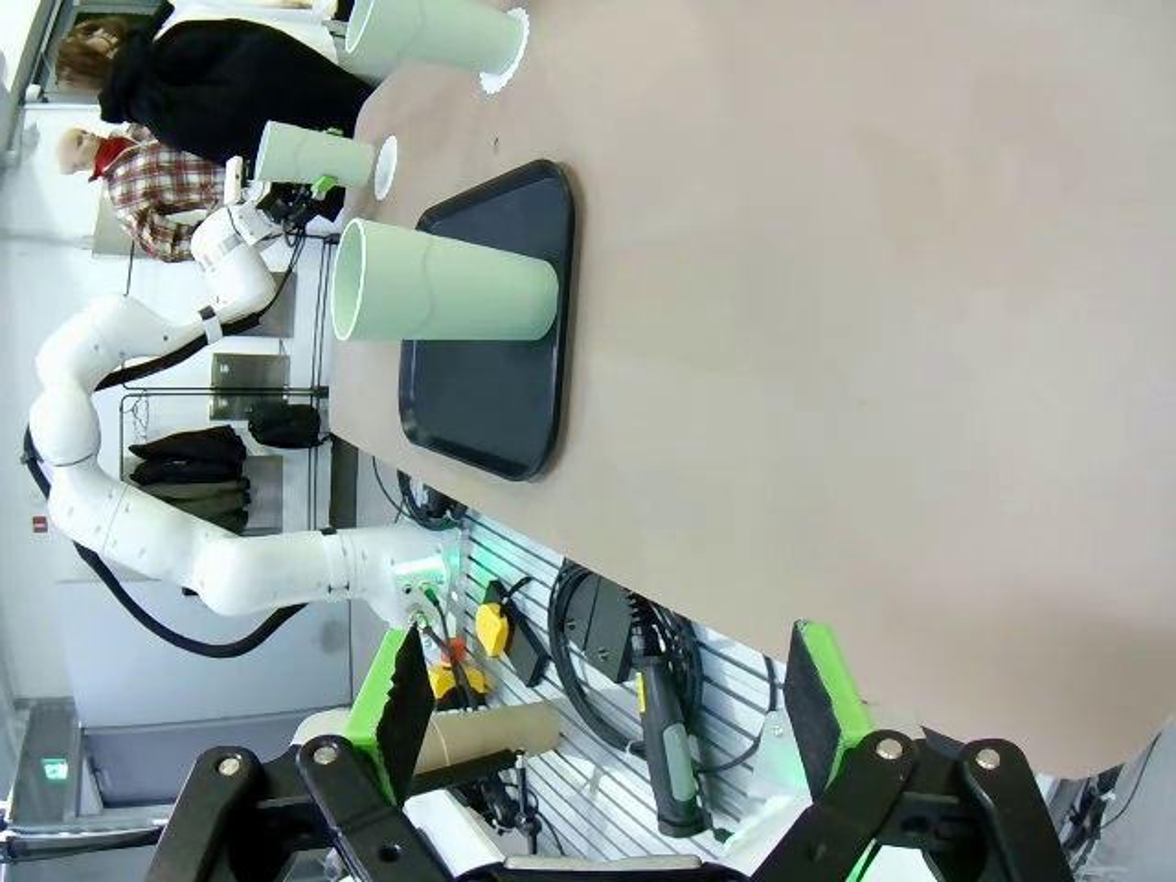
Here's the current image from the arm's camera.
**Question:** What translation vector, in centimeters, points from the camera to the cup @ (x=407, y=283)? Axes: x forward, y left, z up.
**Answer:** 42.1, 12.3, 11.6

